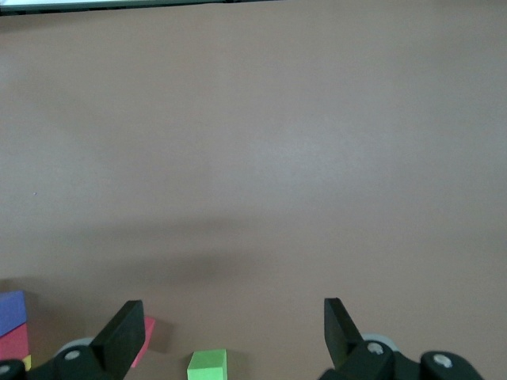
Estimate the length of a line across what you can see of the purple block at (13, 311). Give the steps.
Real span ≈ 6.5 cm
Edges: (13, 291), (13, 329)
Apparent span = 329 - 291 = 38 px
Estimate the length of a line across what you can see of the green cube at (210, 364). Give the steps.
Real span ≈ 6.4 cm
Edges: (189, 364), (226, 364)
Apparent span = 226 - 189 = 37 px
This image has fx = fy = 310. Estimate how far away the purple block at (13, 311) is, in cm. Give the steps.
Distance from the camera = focal length × real span / apparent span = 310 × 6.5 / 38 = 53.0 cm
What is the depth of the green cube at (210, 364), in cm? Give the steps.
Distance from the camera = focal length × real span / apparent span = 310 × 6.4 / 37 = 53.6 cm
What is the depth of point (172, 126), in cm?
56.7
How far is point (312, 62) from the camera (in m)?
0.562
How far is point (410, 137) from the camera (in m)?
0.563
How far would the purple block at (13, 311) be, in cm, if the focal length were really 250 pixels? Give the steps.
Distance from the camera = focal length × real span / apparent span = 250 × 6.5 / 38 = 42.8 cm
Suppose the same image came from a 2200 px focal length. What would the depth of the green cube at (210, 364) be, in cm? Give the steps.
Distance from the camera = focal length × real span / apparent span = 2200 × 6.4 / 37 = 380.5 cm
